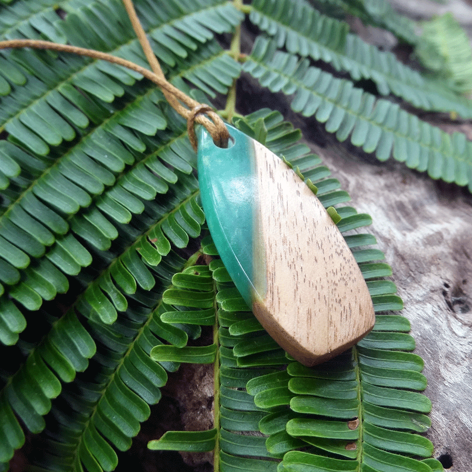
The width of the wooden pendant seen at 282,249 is 1.9 cm.
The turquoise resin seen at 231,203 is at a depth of 10.0 cm.
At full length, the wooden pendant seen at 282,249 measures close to 4.4 cm.
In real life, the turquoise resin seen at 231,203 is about 3.2 cm long.
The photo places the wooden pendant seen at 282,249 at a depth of 9.7 cm.
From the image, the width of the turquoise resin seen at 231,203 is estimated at 0.9 cm.
